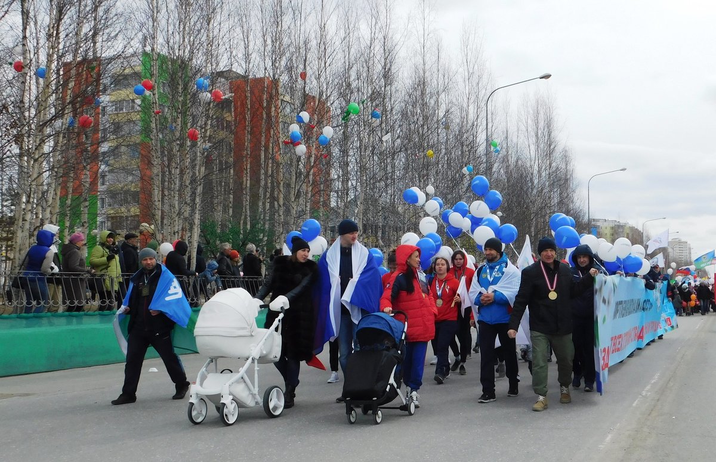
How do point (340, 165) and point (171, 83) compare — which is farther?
point (340, 165)

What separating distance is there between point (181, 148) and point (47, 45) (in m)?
6.93

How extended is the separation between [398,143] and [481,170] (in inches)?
206

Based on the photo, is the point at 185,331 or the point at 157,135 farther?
the point at 157,135

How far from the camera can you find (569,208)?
53.2m

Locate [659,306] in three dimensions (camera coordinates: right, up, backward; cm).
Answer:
(765, -191, -1878)

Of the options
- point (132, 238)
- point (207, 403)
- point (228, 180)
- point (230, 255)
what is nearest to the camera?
point (207, 403)

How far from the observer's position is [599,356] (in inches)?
356

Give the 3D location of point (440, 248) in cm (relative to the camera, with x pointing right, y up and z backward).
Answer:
(150, -33, -1352)

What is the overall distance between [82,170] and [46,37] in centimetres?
403

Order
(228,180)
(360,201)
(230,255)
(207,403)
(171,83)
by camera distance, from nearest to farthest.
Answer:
(207,403), (230,255), (171,83), (360,201), (228,180)

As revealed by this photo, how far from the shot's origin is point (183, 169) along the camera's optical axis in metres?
24.6

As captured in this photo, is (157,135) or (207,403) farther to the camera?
(157,135)

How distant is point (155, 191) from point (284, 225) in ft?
17.8

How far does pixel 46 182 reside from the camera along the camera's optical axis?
2212 cm

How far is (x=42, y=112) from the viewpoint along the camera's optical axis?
53.6 feet

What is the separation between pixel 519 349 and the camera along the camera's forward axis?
42.1 ft

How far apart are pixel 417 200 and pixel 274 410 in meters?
9.06

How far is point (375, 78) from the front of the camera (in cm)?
2952

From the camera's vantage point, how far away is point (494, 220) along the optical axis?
14.2m

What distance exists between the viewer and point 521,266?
11961 millimetres

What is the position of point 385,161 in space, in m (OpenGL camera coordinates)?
(1.12, 2.87, -30.42)

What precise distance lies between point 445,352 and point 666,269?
7506cm
